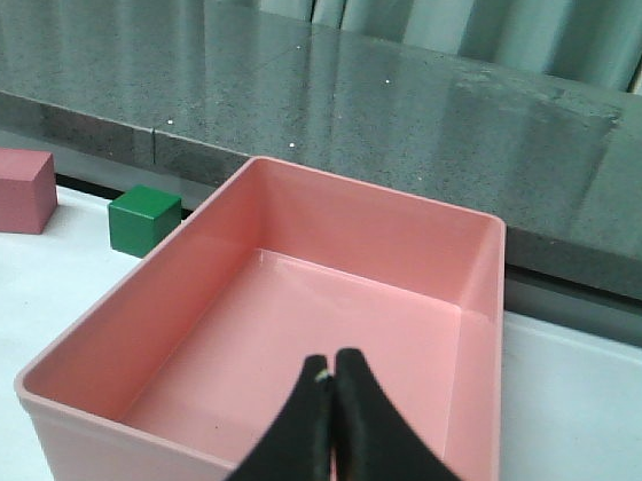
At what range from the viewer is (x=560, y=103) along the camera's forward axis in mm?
879

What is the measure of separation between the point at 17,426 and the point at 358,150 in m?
0.396

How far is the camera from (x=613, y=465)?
416mm

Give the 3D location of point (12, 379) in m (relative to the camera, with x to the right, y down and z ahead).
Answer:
(-0.216, 0.098, 0.402)

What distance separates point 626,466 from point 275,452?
1.429ft

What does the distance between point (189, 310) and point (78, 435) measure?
0.178 m

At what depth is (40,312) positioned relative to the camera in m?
0.461

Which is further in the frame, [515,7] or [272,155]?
[515,7]

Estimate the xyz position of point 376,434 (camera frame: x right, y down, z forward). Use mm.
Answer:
(8, 28, 81)

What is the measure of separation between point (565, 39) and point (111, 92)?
31.45 inches

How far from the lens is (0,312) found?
454mm

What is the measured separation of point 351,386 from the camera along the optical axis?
0.096m

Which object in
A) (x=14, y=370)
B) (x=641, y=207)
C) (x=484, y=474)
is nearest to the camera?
(x=484, y=474)

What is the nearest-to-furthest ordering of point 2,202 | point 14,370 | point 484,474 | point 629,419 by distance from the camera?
point 484,474, point 14,370, point 629,419, point 2,202

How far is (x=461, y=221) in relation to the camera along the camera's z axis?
0.506 m

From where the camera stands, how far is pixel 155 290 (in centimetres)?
39.0

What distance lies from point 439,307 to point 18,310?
364 mm

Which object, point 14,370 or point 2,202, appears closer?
point 14,370

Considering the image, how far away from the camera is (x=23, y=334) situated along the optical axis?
0.437 meters

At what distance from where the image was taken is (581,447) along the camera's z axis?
427 millimetres

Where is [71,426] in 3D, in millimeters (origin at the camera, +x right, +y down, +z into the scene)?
(-120, 90, 277)

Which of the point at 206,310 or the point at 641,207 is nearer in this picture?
the point at 206,310

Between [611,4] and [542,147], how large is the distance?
0.462 meters
